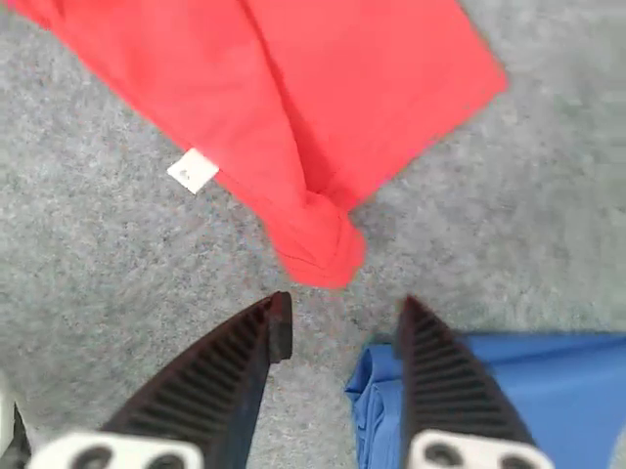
distance camera to the red shirt @ (318, 249): 7.2 inches
depth of point (587, 186): 9.1 inches
point (235, 245) depth from viewpoint: 8.9 inches
camera range to point (214, 79): 7.4 inches
